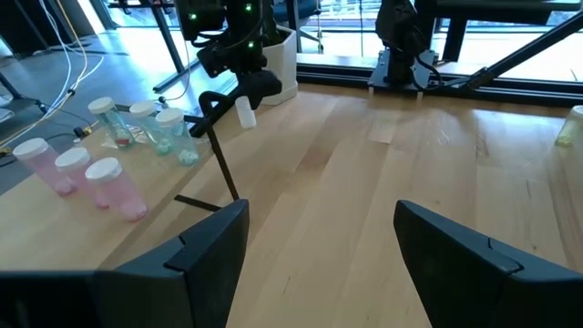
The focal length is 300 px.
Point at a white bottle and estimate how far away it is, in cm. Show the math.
Pixel: (246, 113)
Edge pixels: (241, 96), (249, 128)
Size in the image = sqrt((249 - 241)**2 + (128 - 96)**2) = 33 px
True size ~ 7.0 cm
Distance = focal length * true size / size in the image = 300 * 7.0 / 33 = 63.6 cm
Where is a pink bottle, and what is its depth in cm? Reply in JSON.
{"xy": [35, 153], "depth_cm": 28.7}
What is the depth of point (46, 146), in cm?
29.6
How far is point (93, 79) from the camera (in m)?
3.219
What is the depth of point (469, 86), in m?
0.607
